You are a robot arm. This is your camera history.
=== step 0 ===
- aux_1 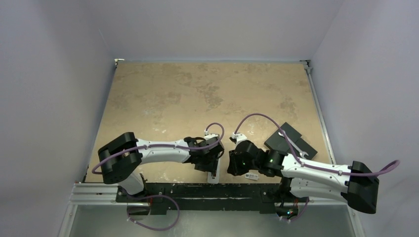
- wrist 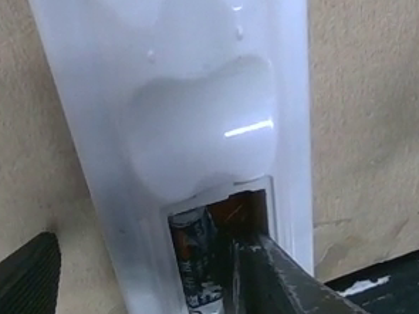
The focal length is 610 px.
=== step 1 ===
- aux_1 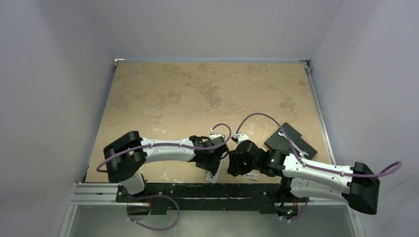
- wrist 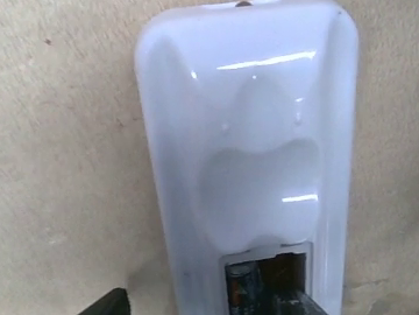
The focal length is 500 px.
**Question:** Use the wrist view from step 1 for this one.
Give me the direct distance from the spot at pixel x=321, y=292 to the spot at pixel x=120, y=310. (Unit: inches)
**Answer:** 2.2 inches.

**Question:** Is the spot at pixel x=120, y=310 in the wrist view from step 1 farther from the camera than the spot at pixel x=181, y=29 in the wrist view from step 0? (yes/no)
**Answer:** Yes.

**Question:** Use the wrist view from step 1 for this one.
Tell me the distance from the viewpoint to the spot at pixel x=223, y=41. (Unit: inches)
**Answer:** 4.1 inches.

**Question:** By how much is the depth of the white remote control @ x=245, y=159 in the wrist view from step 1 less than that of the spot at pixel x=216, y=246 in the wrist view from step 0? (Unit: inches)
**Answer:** 0.9 inches.

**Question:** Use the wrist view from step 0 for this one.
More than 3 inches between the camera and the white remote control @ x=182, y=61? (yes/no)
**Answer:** Yes.

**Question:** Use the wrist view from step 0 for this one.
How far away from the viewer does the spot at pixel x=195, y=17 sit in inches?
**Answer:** 4.0 inches.

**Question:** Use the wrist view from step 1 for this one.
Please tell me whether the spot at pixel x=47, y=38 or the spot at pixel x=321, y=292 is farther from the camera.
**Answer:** The spot at pixel x=321, y=292.

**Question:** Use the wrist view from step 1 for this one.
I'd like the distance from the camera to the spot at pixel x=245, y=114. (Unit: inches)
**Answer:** 4.3 inches.

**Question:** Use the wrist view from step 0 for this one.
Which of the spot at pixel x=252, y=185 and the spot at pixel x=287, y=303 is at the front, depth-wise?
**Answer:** The spot at pixel x=287, y=303.

